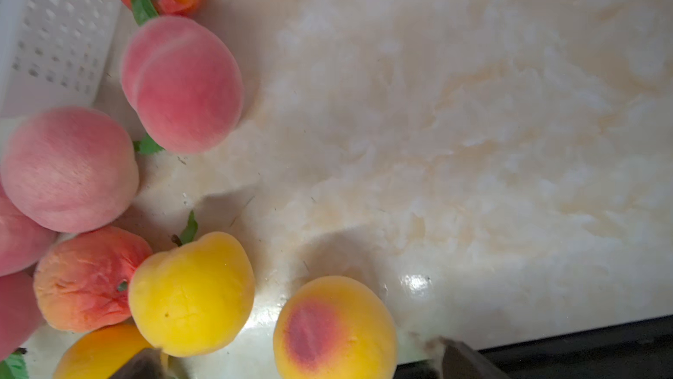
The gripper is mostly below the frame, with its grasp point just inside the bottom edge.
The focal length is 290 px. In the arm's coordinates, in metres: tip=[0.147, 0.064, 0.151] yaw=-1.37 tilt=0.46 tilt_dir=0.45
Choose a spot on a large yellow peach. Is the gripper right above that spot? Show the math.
Large yellow peach: pixel (335, 338)
Going straight down, the gripper lands at: (325, 259)
Error right in the image ~ 0.010 m
Error up in the image ~ -0.028 m
Image right, in the arm's axes = (cos(yaw), sin(yaw)) = (cos(-1.37), sin(-1.37)) = (0.199, -0.980)
Image up, in the arm's axes = (-sin(yaw), cos(yaw)) = (0.980, 0.199)
Move = error right * image right + error up * image up = 0.010 * (0.199, -0.980) + (-0.028) * (0.980, 0.199) = (-0.025, -0.015) m
Target = tip + move = (0.147, 0.064) + (-0.025, -0.015) = (0.122, 0.049) m
Length of the move = sqrt((-0.025)**2 + (-0.015)**2) = 0.029 m
Lined up (within 0.02 m)? 0.029 >= 0.02, so no
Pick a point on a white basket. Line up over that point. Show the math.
White basket: pixel (7, 14)
Going straight down, the gripper lands at: (325, 259)
Error right in the image ~ -0.157 m
Error up in the image ~ 0.136 m
Image right, in the arm's axes = (cos(yaw), sin(yaw)) = (cos(-1.37), sin(-1.37)) = (0.199, -0.980)
Image up, in the arm's axes = (-sin(yaw), cos(yaw)) = (0.980, 0.199)
Move = error right * image right + error up * image up = -0.157 * (0.199, -0.980) + 0.136 * (0.980, 0.199) = (0.102, 0.181) m
Target = tip + move = (0.147, 0.064) + (0.102, 0.181) = (0.249, 0.245) m
Length of the move = sqrt(0.102**2 + 0.181**2) = 0.208 m
Already lined up (within 0.02 m)? 0.208 >= 0.02, so no
